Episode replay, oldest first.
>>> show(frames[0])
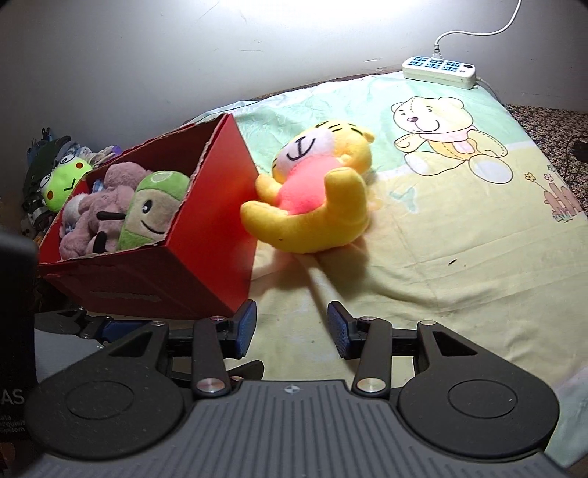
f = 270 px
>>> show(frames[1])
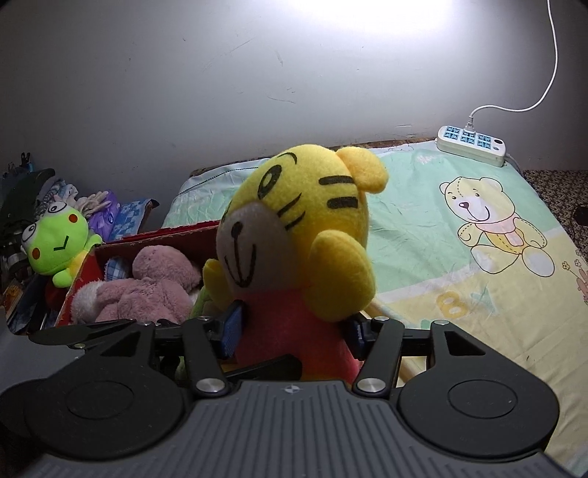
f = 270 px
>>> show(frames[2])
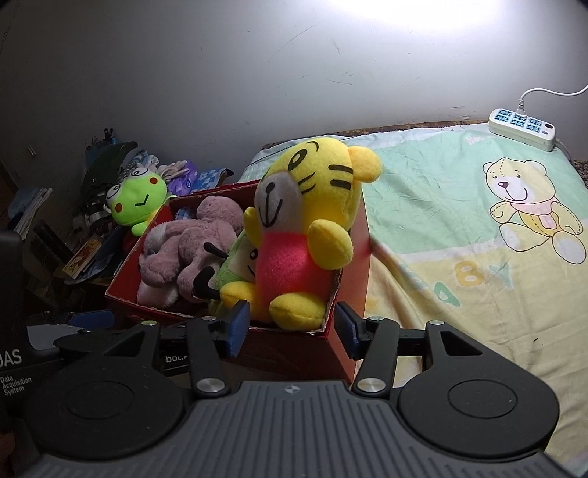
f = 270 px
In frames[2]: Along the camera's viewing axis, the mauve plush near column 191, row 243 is 29.9 cm out.
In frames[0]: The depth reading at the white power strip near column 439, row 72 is 43.7 cm.
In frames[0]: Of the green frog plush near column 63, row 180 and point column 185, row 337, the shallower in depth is point column 185, row 337.
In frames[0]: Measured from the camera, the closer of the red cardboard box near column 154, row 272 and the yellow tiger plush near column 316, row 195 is the red cardboard box.
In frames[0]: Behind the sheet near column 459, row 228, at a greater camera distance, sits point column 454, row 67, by 17.7 cm.
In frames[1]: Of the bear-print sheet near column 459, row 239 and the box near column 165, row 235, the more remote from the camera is the bear-print sheet.
